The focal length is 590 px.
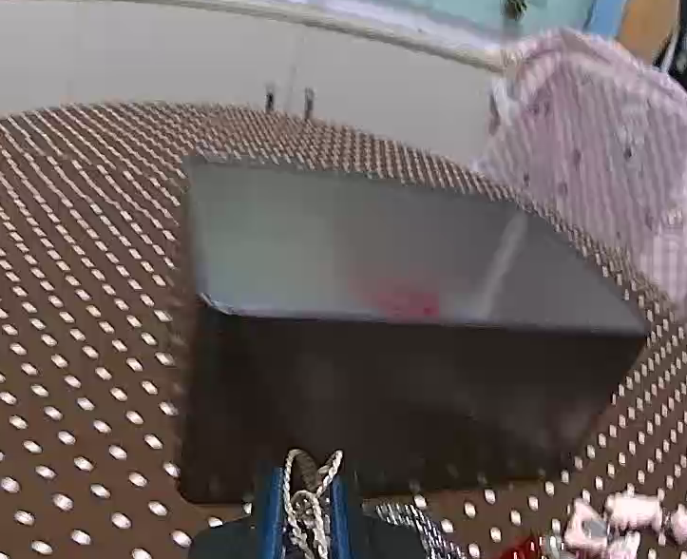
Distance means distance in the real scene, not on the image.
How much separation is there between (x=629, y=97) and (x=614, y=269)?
2.005 feet

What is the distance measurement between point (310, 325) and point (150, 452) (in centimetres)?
7.4

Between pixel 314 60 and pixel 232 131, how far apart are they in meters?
0.59

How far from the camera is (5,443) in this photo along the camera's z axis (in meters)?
0.15

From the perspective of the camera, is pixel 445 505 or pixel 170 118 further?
pixel 170 118

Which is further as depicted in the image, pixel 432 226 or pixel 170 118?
pixel 170 118

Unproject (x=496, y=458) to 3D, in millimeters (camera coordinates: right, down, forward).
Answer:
(50, 57, 178)

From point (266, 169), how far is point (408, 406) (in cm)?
9.6

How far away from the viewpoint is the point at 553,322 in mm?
153

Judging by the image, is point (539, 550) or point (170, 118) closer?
point (539, 550)

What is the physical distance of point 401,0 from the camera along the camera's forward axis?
3.422ft

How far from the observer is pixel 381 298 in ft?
0.46

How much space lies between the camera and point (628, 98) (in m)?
0.86

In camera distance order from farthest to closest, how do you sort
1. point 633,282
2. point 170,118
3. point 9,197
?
point 170,118 → point 633,282 → point 9,197

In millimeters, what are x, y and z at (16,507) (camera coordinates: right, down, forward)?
(-87, 59, 130)

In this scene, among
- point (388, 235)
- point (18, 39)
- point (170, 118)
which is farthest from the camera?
point (18, 39)

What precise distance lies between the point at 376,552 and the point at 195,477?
0.08 meters

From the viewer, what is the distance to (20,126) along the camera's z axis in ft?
1.19

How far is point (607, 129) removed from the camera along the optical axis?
90.8cm

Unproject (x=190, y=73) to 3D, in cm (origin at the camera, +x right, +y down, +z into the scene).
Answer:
(-24.9, -34.8, 91.7)

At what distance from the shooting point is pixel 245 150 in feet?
1.34

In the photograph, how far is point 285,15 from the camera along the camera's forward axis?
911 millimetres

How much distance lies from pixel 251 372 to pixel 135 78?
2.953 feet
